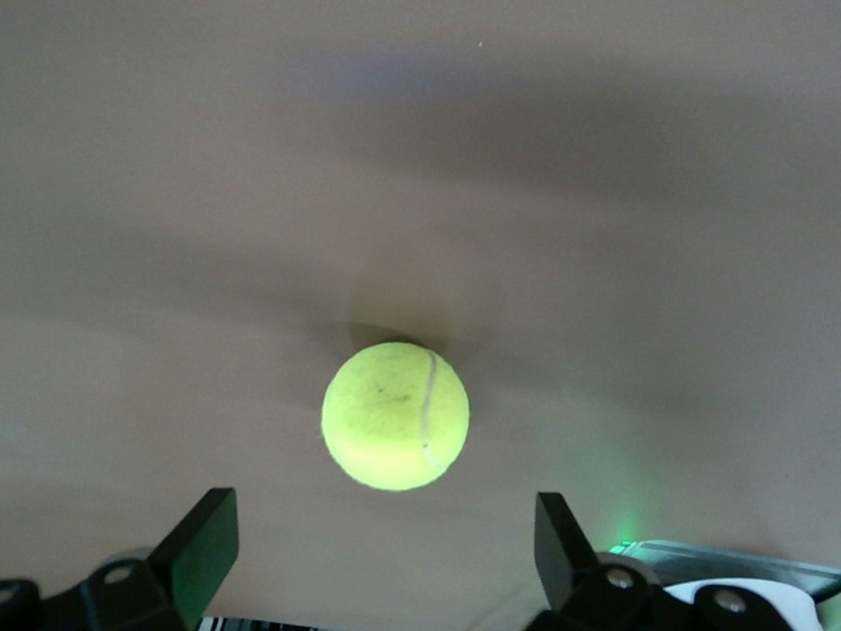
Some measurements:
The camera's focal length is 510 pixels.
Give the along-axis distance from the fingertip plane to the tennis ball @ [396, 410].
0.044 m

